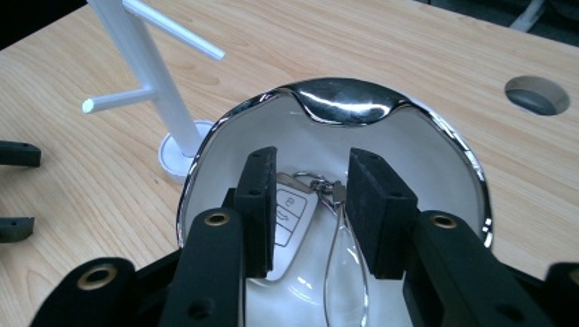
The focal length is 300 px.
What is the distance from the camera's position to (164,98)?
7.58 inches

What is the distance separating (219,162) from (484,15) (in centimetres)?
165.5

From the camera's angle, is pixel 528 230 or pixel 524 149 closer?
pixel 528 230

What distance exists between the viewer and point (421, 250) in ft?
0.23

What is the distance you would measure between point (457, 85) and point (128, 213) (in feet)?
1.01

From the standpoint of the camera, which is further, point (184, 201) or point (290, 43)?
point (290, 43)

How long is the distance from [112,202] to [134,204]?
0.066ft

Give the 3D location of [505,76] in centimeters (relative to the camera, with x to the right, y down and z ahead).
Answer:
(20.2, -8.2, 27.8)

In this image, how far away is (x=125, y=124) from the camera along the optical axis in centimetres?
29.0

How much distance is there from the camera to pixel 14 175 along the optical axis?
0.882 feet

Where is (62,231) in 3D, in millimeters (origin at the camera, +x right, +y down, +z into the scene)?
(-179, 54, 233)

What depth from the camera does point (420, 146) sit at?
0.452ft

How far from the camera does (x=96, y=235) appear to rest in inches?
9.00

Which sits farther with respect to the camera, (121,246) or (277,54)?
(277,54)

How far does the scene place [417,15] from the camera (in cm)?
34.1

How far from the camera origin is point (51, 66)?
35.4 centimetres

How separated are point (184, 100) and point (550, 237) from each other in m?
0.32

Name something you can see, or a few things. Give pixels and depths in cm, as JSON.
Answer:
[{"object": "white peg stand", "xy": [145, 54], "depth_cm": 16.8}, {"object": "table", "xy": [79, 177], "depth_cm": 26.0}, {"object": "car key fob", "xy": [292, 212], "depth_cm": 17.9}, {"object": "chrome-rimmed bowl", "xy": [471, 171], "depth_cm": 11.8}]
